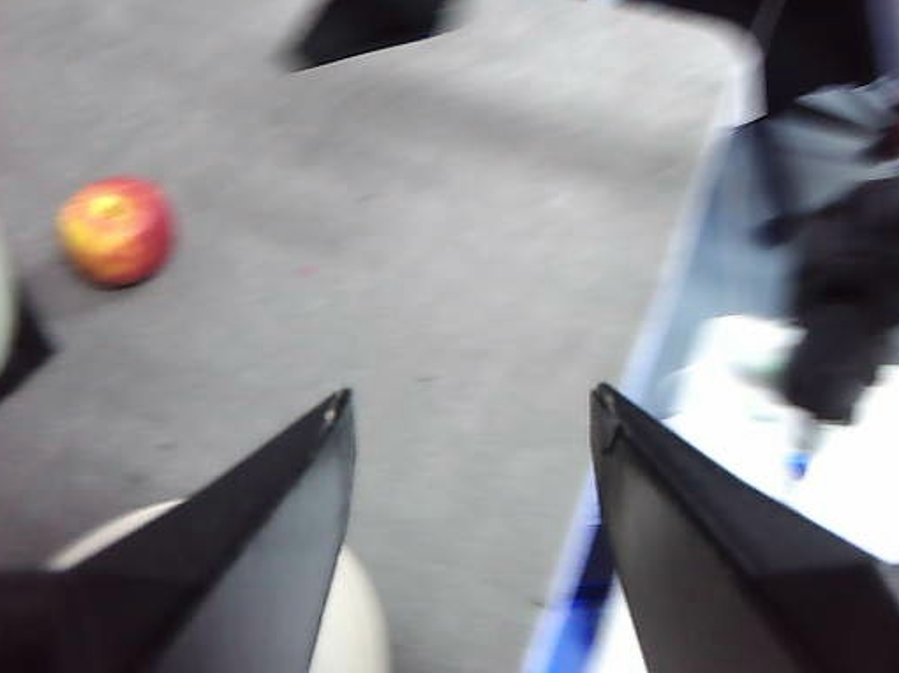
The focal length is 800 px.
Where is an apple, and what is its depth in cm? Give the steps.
Location: (118, 229)
Edge pixels: (99, 180), (134, 284)
Size in the image = sqrt((134 - 99)^2 + (284 - 180)^2) = 110 px
Actual size ≈ 7.6 cm
Distance = focal length * actual size / size in the image = 800 * 7.6 / 110 = 55.3 cm
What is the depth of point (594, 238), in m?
0.629
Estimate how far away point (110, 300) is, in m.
0.577
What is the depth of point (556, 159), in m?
0.691
